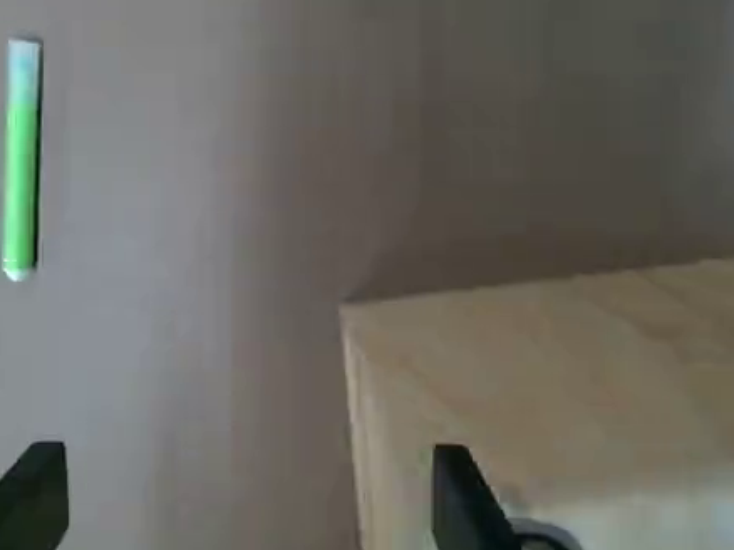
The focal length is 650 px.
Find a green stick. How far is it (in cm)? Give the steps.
Pixel: (25, 54)
Opposite edges: (18, 280), (24, 41)
Apparent size = √((24 - 18)² + (280 - 41)²) = 239 px
Physical size ≈ 13.5 cm
Distance from the camera = focal length · physical size / apparent size = 650 · 13.5 / 239 = 36.7 cm
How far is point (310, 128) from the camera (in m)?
0.368
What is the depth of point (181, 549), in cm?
41.8
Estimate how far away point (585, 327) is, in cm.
32.8
